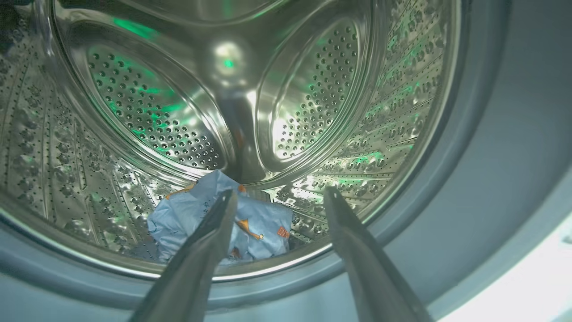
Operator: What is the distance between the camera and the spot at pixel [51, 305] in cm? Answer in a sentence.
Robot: Relative to the camera, the spot at pixel [51, 305] sits at a depth of 13.4 centimeters.
